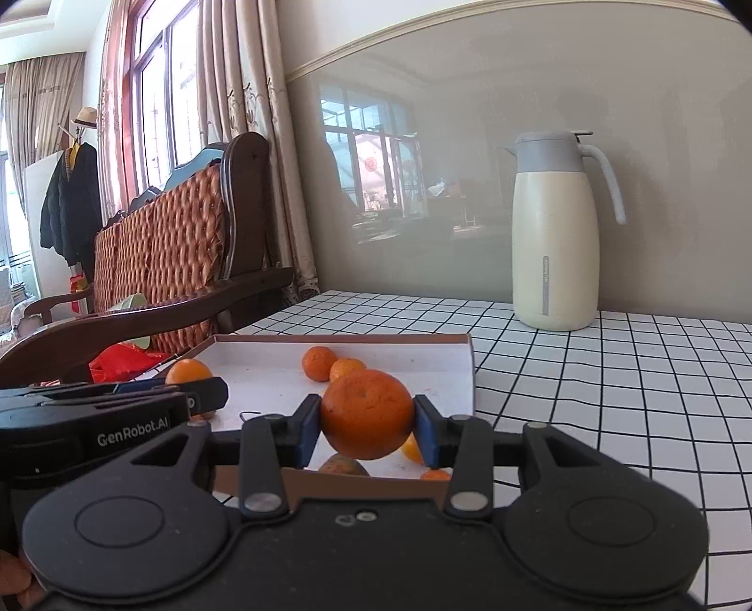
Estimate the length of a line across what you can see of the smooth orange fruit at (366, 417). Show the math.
Real size ≈ 3.5 cm
Edges: (362, 459), (372, 369)
Size in the image = sqrt((372 - 362)^2 + (459 - 369)^2) = 91 px
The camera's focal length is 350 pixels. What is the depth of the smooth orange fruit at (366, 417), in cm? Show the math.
Distance = focal length * real size / size in the image = 350 * 3.5 / 91 = 13.5 cm
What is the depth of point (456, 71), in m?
0.504
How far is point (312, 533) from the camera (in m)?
0.049
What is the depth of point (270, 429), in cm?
8.7
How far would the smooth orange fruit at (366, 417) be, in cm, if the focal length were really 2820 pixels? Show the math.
Distance = focal length * real size / size in the image = 2820 * 3.5 / 91 = 108.5 cm
